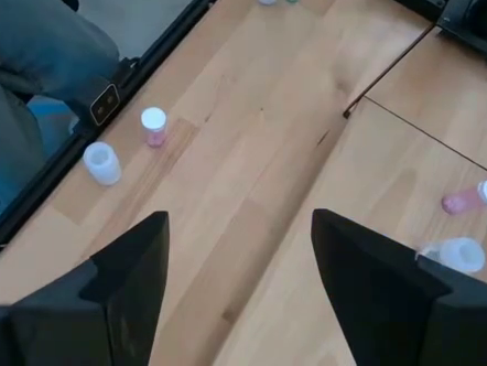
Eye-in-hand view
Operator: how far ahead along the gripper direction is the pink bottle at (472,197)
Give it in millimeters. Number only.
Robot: 238
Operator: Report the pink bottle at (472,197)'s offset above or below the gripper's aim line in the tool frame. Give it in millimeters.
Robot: down 106
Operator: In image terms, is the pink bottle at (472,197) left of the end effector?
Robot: no
